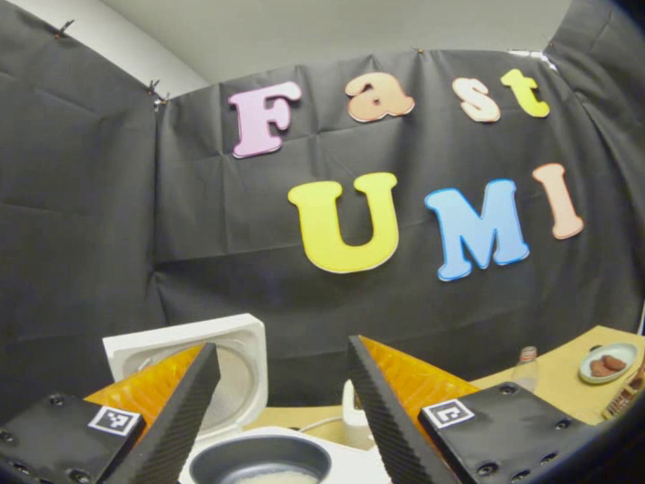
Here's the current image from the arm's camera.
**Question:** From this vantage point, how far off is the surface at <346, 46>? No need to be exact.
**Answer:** 2173 mm

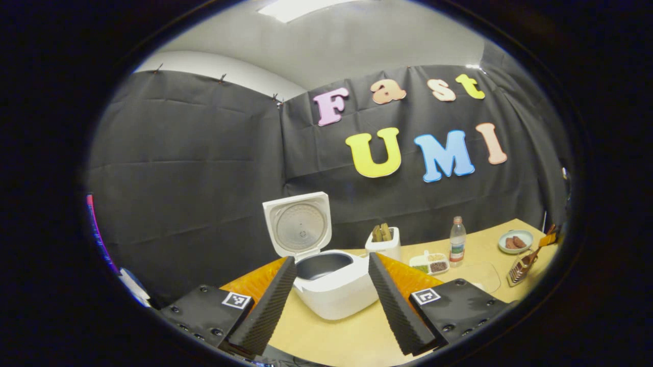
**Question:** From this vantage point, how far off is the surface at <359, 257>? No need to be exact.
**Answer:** 518 mm

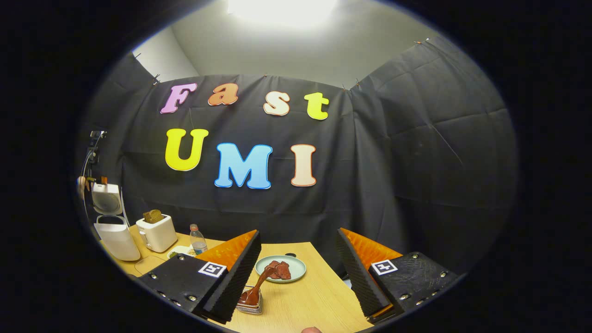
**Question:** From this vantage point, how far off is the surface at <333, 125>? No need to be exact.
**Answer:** 1073 mm

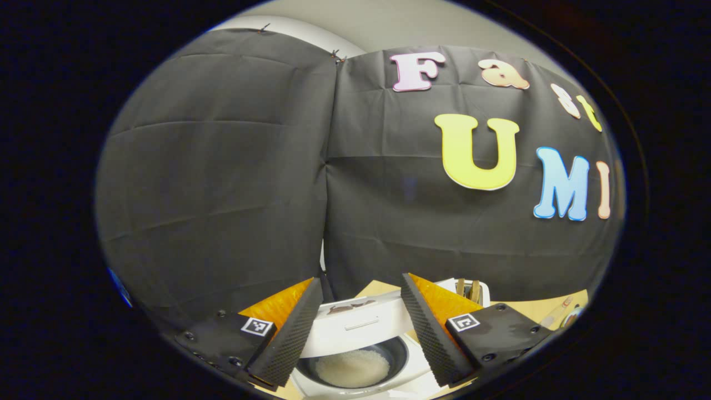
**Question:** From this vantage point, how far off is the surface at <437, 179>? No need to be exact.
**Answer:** 547 mm

